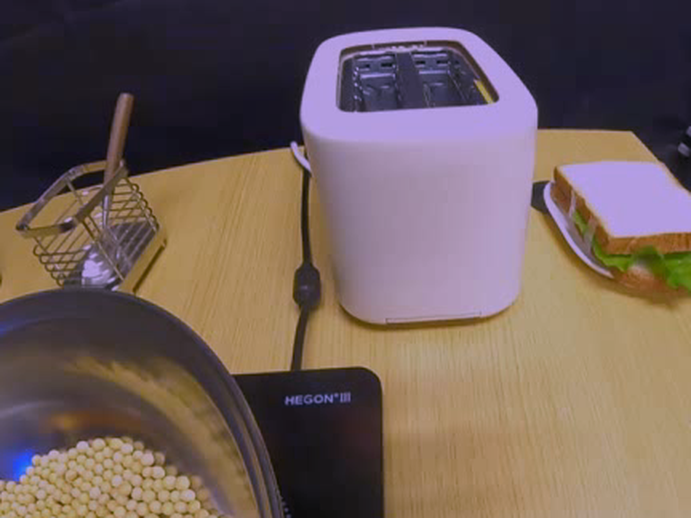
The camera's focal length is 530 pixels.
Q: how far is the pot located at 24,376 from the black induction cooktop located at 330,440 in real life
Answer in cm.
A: About 15.1 centimeters apart.
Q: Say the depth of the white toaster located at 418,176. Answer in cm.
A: Maybe 24.6 centimeters.
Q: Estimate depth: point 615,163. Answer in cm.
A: Around 36.9 centimeters.
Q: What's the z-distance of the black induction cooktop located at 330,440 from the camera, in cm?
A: Roughly 22.6 centimeters from the viewpoint.
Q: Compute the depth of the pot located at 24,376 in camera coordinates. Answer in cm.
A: I'd estimate 20.1 centimeters.
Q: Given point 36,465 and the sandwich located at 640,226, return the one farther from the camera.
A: It would be the sandwich located at 640,226.
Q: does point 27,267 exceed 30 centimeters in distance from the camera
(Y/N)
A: Y.
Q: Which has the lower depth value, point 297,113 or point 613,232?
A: Point 613,232, I think.
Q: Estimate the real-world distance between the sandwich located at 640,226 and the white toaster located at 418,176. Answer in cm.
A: 17.2 centimeters or so.
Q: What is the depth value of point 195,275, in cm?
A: It's 42.4 centimeters away.
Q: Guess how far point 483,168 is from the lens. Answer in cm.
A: 24.0 centimeters, roughly.
